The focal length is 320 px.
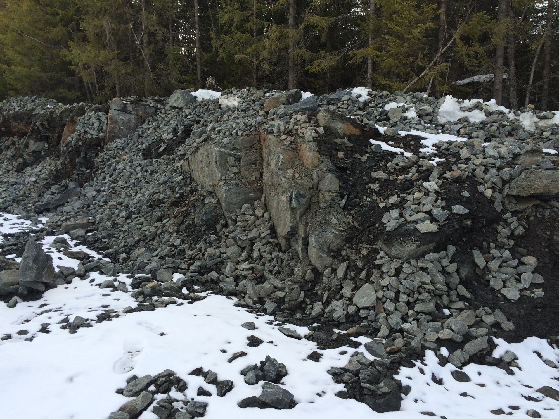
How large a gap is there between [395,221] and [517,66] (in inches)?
675

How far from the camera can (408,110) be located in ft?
28.7

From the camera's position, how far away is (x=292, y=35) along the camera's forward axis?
1351cm

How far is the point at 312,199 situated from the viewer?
7.16 meters

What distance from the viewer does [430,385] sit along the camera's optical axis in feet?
13.7

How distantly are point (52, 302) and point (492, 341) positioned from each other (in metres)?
7.63

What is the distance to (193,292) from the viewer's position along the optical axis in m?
6.67

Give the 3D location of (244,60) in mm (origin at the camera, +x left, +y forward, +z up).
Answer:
(1670, 15508, 7168)

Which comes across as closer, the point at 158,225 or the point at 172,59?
the point at 158,225

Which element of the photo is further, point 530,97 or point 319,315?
point 530,97

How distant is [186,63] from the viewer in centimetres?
1694

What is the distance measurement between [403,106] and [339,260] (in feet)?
16.5

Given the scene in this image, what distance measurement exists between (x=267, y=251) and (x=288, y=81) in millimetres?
10185

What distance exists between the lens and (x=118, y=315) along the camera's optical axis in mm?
5516

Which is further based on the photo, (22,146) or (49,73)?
(49,73)

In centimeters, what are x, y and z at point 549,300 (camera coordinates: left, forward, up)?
(-429, 514, -144)

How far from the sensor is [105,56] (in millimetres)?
15586

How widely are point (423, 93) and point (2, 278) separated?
11.1m

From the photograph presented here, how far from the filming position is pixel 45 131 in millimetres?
16703

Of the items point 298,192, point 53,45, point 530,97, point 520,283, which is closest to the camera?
point 520,283

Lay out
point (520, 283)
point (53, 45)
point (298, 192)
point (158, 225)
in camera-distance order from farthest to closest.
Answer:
1. point (53, 45)
2. point (158, 225)
3. point (298, 192)
4. point (520, 283)

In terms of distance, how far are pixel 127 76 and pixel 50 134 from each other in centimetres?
501

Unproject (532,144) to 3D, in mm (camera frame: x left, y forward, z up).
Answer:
(-5396, 6891, 1391)
